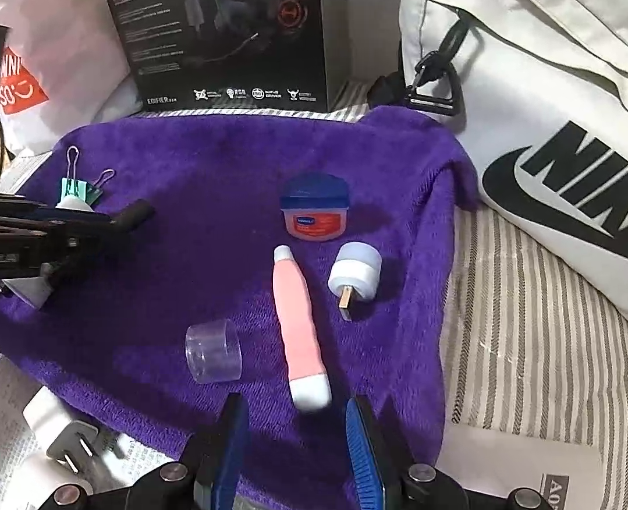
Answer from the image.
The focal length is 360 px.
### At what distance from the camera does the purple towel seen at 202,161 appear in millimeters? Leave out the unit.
259

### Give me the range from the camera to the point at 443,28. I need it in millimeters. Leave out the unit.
162

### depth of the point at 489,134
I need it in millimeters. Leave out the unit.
176

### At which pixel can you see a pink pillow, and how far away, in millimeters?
not in frame

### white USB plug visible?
yes

